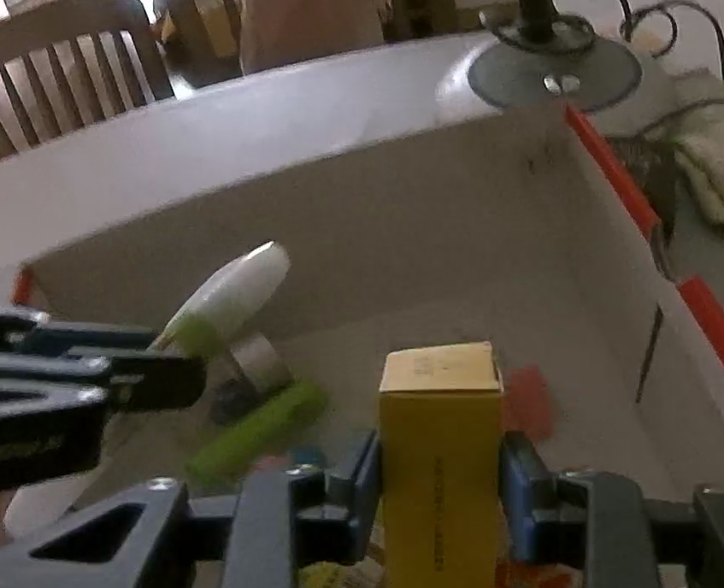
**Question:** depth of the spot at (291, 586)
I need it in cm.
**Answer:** It's roughly 6.5 cm from the lens.

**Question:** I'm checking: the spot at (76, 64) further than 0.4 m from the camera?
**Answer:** Yep.

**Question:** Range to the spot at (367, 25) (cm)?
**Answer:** Its depth is about 93.8 cm.

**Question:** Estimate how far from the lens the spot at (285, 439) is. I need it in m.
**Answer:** Approximately 0.293 m.

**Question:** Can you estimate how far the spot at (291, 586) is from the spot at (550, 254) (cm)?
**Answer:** About 28.8 cm, straight-line.

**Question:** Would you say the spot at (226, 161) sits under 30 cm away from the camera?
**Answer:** Nope.

